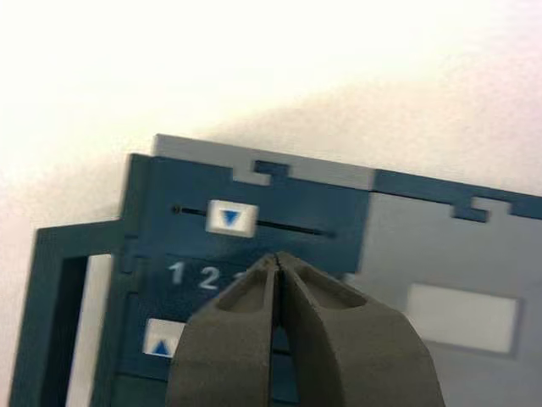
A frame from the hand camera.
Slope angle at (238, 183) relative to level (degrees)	2
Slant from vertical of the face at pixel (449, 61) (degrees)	90
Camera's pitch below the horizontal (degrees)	88
